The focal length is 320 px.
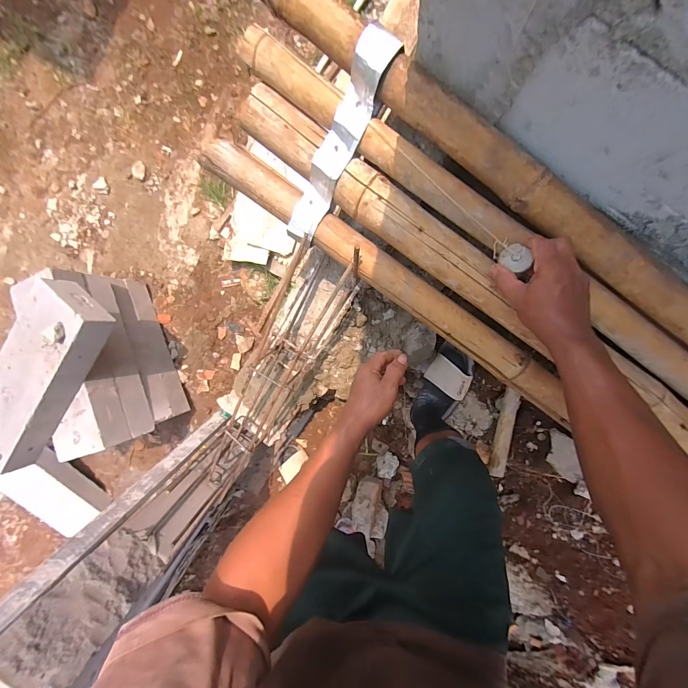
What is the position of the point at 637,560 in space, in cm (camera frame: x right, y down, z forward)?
(21.8, 16.1, 23.6)

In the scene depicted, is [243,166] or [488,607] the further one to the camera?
[243,166]

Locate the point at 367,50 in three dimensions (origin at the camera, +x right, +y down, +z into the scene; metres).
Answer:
(0.027, -0.331, 0.359)

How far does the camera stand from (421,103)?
369mm

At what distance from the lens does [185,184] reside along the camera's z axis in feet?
4.46

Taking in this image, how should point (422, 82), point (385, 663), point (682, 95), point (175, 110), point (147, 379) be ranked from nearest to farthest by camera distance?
1. point (682, 95)
2. point (385, 663)
3. point (422, 82)
4. point (147, 379)
5. point (175, 110)

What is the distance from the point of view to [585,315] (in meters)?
0.35

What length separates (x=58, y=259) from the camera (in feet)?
4.69

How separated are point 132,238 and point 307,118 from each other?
1298 millimetres

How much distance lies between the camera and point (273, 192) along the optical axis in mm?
464

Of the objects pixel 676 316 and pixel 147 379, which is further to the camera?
pixel 147 379

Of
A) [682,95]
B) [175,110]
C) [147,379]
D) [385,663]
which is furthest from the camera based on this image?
[175,110]

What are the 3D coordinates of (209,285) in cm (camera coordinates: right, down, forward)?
(-57.2, -24.9, 135.4)

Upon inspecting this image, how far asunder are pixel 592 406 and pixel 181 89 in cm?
181.0

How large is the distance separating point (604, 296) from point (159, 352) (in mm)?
1379

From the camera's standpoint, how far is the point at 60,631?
15.29 inches

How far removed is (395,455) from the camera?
1.09 m

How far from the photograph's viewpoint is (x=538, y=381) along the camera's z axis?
473 mm

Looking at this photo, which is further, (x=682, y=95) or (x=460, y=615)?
(x=460, y=615)

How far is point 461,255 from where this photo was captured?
1.402 feet

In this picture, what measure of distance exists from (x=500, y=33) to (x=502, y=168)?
0.407ft

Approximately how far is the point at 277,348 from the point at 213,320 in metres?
0.80

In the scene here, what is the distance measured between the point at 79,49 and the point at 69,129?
0.35 m
